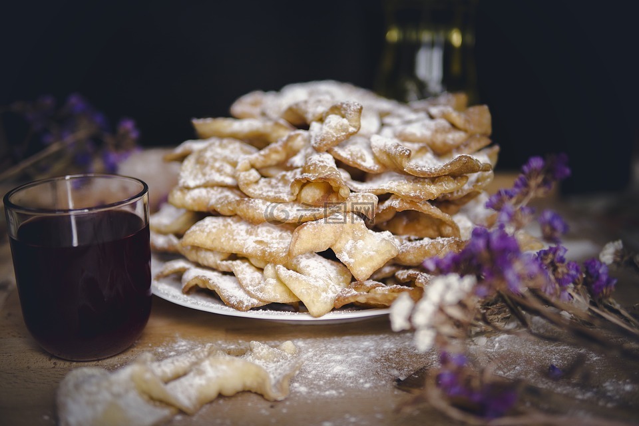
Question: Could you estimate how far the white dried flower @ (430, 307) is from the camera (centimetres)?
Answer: 35.5 cm.

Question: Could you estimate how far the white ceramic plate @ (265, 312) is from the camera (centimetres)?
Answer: 44.3 cm.

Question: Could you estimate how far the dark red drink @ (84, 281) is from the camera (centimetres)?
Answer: 41.9 cm.

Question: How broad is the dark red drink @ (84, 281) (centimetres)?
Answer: 6.8 cm.

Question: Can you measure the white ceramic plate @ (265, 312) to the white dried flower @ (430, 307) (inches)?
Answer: 4.7 in.

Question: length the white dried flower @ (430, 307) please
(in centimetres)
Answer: 4.2 cm.

